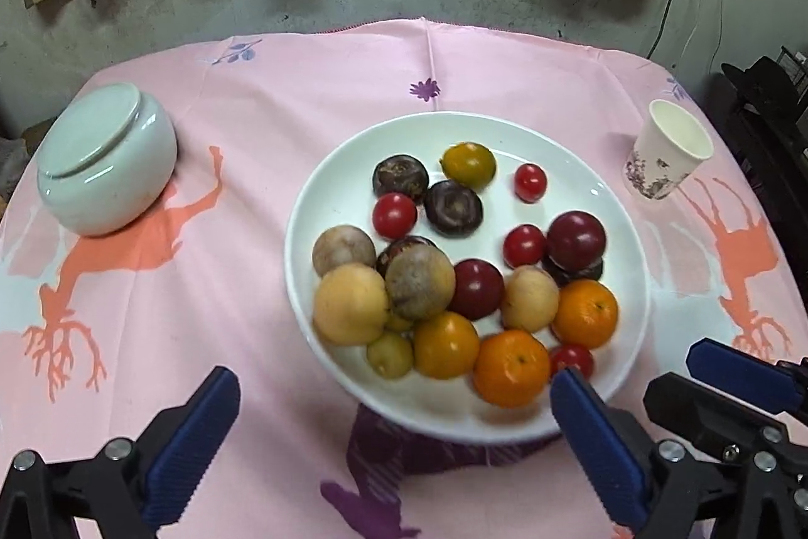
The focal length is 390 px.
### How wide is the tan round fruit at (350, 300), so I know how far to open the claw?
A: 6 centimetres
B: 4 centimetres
B

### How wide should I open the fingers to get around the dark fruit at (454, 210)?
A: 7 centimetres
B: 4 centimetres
B

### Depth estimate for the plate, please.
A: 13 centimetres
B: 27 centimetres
B

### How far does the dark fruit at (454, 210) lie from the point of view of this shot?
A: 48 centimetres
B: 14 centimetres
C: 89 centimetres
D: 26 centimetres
D

